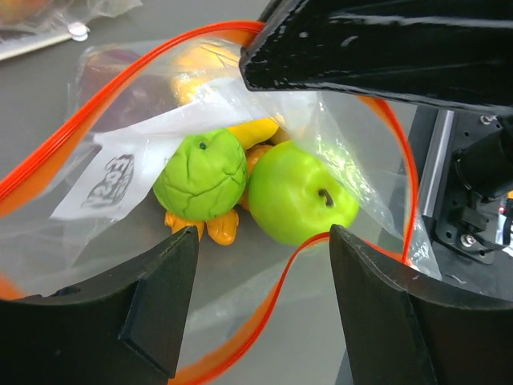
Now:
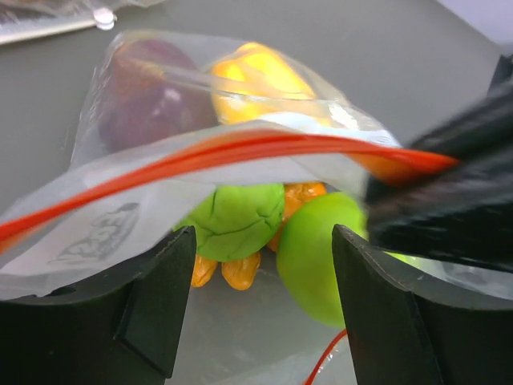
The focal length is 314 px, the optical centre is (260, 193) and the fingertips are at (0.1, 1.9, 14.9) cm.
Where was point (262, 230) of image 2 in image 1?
[231, 186]
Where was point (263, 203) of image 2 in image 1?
[227, 163]
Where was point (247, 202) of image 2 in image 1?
[214, 164]
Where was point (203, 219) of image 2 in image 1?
[182, 184]
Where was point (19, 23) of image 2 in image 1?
[5, 43]
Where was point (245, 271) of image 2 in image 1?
[227, 228]
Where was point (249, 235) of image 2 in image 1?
[221, 191]
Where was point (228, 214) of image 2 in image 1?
[201, 177]
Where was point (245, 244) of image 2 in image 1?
[220, 200]
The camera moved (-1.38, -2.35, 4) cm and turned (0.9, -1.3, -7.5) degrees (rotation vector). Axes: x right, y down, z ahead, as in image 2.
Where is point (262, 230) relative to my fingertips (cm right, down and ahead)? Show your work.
Match in image 1: (231, 186)
Lens distortion: small
Corrected for the turn = (231, 186) rotated by (-0.9, 1.3, 7.5) degrees = (239, 188)
Parallax in y = 188 - 230 = -42 px
Pixels from centre = 188 - 193 = -5 px
Depth = (focal length * move down - pixels from centre * move ahead) / parallax = (314 * (-2.35) - (-5) * 4) / (-42) = (-737.9 - (-20)) / (-42) = -717.9 / (-42) = 17.1 cm
Right of the camera = (x - centre x) * depth / focal length = (262 - 260) * 17.1 / 314 = 0.1 cm
Down from the camera = (y - centre y) * depth / focal length = (230 - 193) * 17.1 / 314 = 2.0 cm
From the fingertips = (right, down, depth) - fingertips = (0.1, 2.0, 17.1) - (0.1, 1.9, 14.9) = (0.0, 0.1, 2.2) cm
Is that point where the fingertips would close? maybe
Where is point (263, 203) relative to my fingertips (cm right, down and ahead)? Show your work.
Match in image 1: (227, 163)
Lens distortion: small
Corrected for the turn = (227, 163) rotated by (-0.9, 1.3, 7.5) degrees = (238, 164)
Parallax in y = 164 - 203 = -39 px
Pixels from centre = 164 - 193 = -29 px
Depth = (focal length * move down - pixels from centre * move ahead) / parallax = (314 * (-2.35) - (-29) * 4) / (-39) = (-737.9 - (-116)) / (-39) = -621.9 / (-39) = 15.9 cm
Right of the camera = (x - centre x) * depth / focal length = (263 - 260) * 15.9 / 314 = 0.2 cm
Down from the camera = (y - centre y) * depth / focal length = (203 - 193) * 15.9 / 314 = 0.5 cm
From the fingertips = (right, down, depth) - fingertips = (0.2, 0.5, 15.9) - (0.1, 1.9, 14.9) = (0.1, -1.4, 1.0) cm
Is that point where the fingertips would close? no
